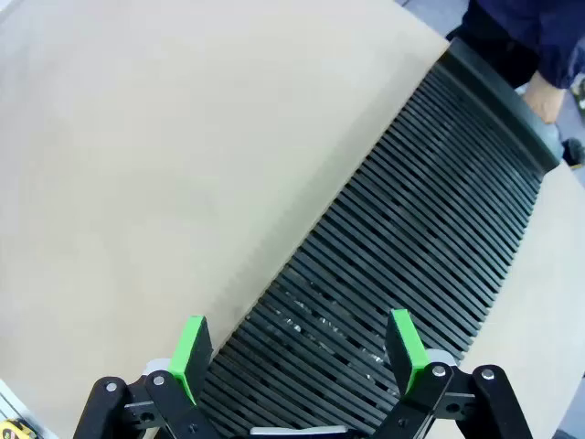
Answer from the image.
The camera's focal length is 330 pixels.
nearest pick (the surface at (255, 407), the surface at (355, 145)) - The surface at (255, 407).
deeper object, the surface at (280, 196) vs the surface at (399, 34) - The surface at (399, 34).
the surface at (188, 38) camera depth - 280 millimetres.
